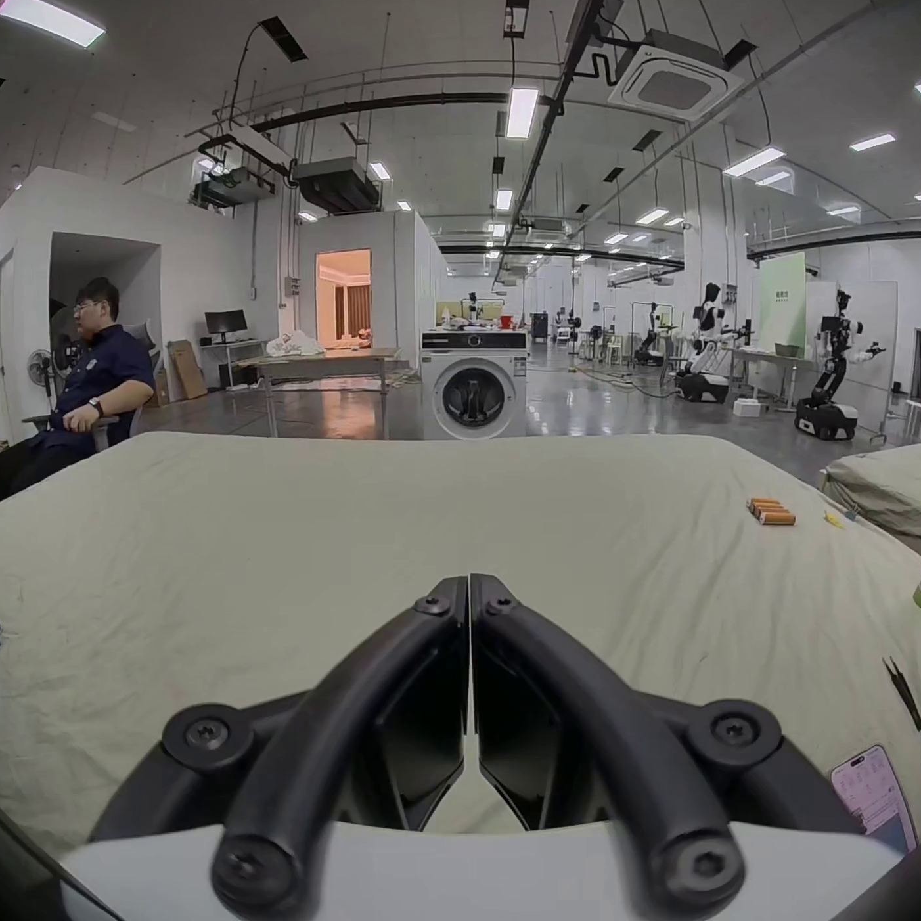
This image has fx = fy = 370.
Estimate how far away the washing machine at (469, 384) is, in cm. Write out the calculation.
True span ~ 57.2 cm
Edges: (422, 384), (525, 384)
Apparent span = 525 - 422 = 103 px
Distance from the camera = focal length * true span / apparent span = 370 * 57.2 / 103 = 205.5 cm
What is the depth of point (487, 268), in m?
7.560
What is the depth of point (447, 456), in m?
0.885
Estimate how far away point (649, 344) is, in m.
7.185
